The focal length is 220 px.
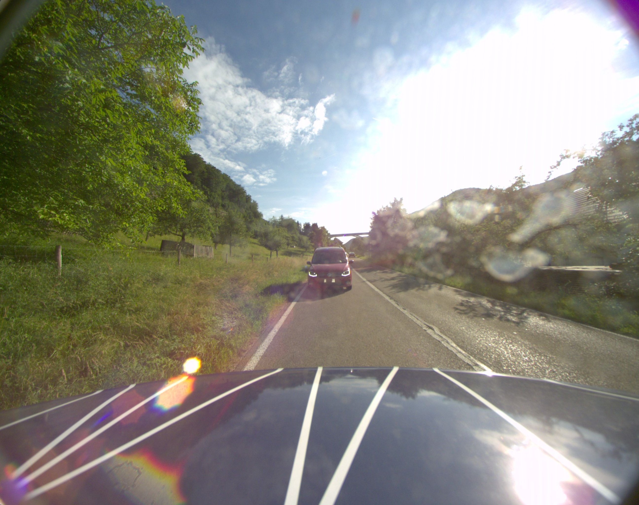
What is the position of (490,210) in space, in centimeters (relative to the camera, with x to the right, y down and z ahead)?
(1289, -339, 1701)

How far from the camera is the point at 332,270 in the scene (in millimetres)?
8854

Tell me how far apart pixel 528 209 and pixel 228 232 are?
990 inches

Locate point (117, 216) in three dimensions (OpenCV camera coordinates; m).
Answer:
(-6.75, -1.28, 7.45)

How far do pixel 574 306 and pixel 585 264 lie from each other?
16989mm

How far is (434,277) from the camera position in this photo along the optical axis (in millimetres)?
11892

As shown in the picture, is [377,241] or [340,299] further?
[377,241]

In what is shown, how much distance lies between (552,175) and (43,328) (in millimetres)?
13024

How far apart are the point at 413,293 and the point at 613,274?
18.9 feet

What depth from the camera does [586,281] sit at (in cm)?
752

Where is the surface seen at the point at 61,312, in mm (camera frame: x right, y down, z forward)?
(-4829, 1072, 4173)

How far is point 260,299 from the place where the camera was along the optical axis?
7719 millimetres

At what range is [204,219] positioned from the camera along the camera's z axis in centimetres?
1550

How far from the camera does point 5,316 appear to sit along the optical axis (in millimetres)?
3621

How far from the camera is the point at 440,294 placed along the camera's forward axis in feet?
26.7

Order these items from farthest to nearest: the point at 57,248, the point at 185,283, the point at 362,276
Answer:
the point at 362,276
the point at 57,248
the point at 185,283

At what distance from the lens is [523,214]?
650 inches

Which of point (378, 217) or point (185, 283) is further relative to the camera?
point (378, 217)

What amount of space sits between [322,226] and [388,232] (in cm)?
3822

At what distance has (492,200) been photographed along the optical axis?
1672 cm

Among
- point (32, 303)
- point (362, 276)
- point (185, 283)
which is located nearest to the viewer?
point (32, 303)

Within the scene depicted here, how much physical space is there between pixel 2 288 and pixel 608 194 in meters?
13.8

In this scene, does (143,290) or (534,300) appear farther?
(534,300)
